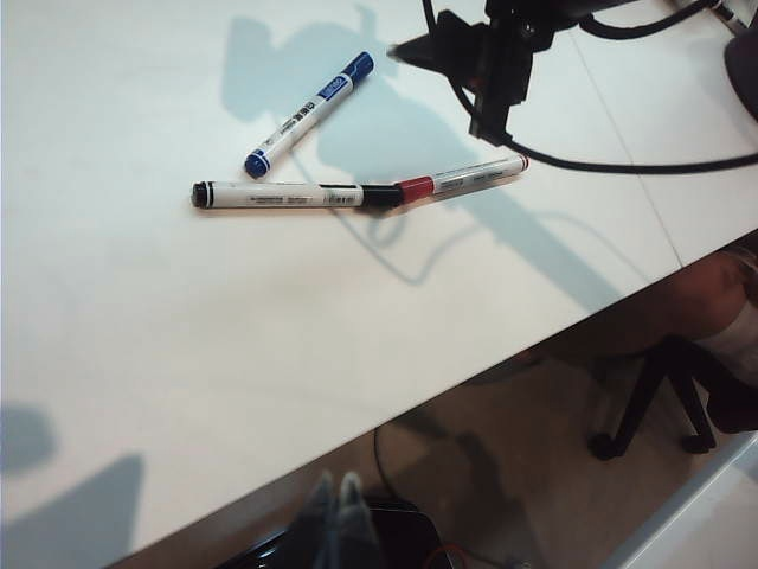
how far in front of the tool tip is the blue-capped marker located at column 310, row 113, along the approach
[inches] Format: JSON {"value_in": 12.8}
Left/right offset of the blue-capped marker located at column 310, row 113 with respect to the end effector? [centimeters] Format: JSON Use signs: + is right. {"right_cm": -4.9}
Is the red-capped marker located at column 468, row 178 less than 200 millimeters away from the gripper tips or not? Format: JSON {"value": false}
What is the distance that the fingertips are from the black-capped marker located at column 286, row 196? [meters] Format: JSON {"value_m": 0.282}
